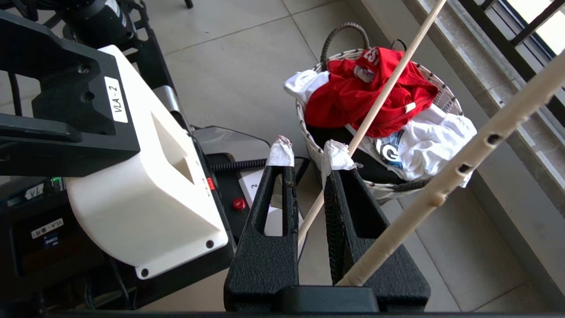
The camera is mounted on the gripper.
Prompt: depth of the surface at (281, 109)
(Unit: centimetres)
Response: 101.5 centimetres

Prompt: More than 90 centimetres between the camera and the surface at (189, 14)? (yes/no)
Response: yes

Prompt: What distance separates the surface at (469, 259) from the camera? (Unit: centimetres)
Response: 84.1 centimetres

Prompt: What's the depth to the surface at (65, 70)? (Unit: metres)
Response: 0.211 metres

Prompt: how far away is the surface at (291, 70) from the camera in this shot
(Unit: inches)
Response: 42.2 inches

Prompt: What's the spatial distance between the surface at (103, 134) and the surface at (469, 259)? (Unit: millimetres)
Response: 980 millimetres

